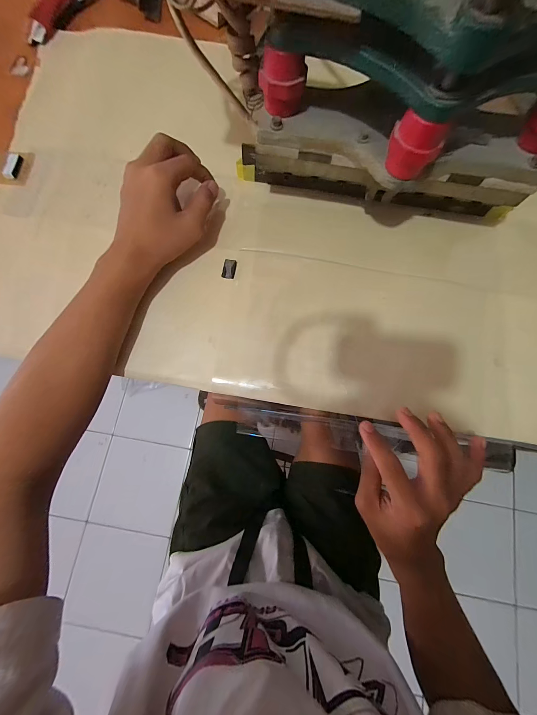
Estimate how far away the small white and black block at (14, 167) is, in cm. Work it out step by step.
Edge pixels: (17, 153), (8, 179)
Physical span ≈ 3.2 cm
Apparent span = √((17 - 8)² + (179 - 153)²) = 28 px
Focal length ≈ 280 px
Distance from the camera = focal length × physical span / apparent span = 280 × 3.2 / 28 = 32.0 cm
